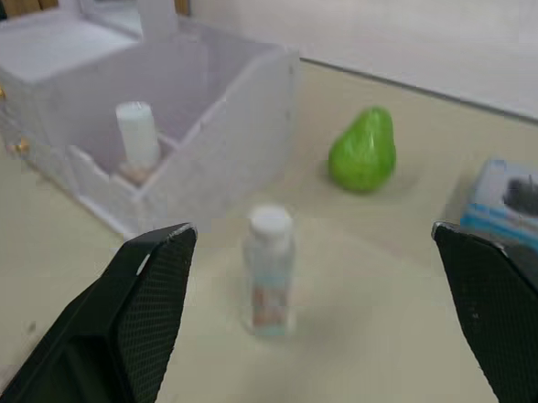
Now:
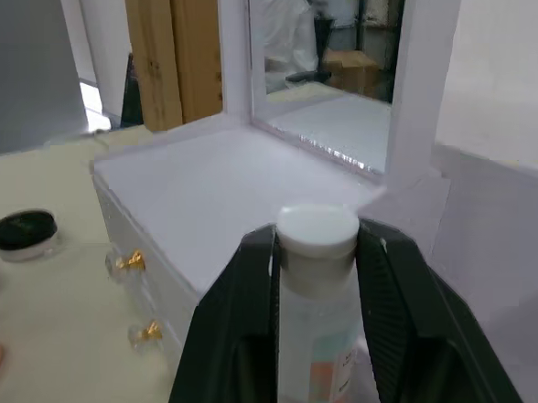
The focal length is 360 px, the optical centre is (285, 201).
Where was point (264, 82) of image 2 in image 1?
out of view
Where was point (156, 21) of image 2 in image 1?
out of view
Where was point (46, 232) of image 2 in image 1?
out of view
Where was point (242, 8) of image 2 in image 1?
out of view
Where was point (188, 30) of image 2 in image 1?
out of view
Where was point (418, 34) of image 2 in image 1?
out of view
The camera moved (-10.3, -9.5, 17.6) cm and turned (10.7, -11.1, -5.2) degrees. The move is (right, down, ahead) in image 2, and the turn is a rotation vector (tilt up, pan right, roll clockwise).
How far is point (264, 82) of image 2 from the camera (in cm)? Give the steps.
In image 1: out of view, so can't triangulate
Estimated depth ≈ 27.6 cm
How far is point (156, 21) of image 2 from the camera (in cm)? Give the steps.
In image 1: out of view, so can't triangulate
Estimated depth ≈ 48.8 cm
